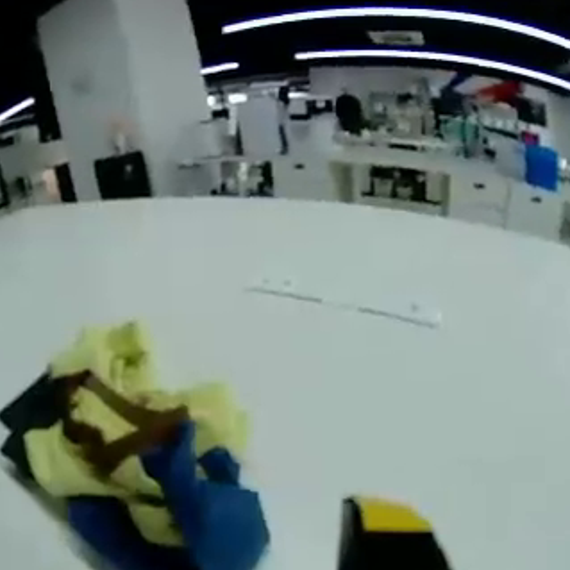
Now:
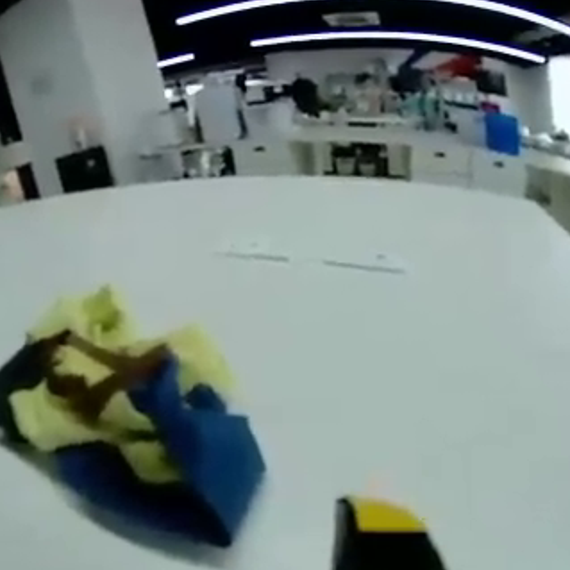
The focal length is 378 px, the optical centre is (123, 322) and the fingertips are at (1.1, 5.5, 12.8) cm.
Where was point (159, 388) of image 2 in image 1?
[174, 455]
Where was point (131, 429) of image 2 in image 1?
[141, 492]
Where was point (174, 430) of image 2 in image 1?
[183, 499]
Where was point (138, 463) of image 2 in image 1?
[145, 525]
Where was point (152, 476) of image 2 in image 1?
[157, 538]
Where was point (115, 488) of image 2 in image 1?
[121, 545]
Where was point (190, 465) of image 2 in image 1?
[194, 535]
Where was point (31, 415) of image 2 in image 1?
[44, 456]
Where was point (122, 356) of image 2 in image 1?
[140, 408]
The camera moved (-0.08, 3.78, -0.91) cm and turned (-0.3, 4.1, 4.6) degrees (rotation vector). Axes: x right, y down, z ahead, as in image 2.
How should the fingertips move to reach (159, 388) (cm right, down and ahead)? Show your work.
In image 1: (174, 455)
Lens distortion: too large to triangulate
Estimated depth: about 22.1 cm
Right of the camera = (x - centre x) * depth / focal length = (159 - 123) * 22.1 / 378 = 2.1 cm
Down from the camera = (y - centre y) * depth / focal length = (388 - 322) * 22.1 / 378 = 3.9 cm
Offset = (right, down, depth) - fingertips = (2.1, 3.9, 22.1) - (1.1, 5.5, 12.8) = (1.0, -1.6, 9.3) cm
Would the fingertips close on that exact spot? no
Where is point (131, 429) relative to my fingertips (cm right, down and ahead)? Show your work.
In image 1: (141, 492)
Lens distortion: too large to triangulate
Estimated depth: about 23.1 cm
Right of the camera: about 0.5 cm
Down from the camera: about 6.7 cm
Offset = (right, down, depth) - fingertips = (0.5, 6.7, 23.1) - (1.1, 5.5, 12.8) = (-0.6, 1.2, 10.3) cm
Would the fingertips close on that exact spot? no
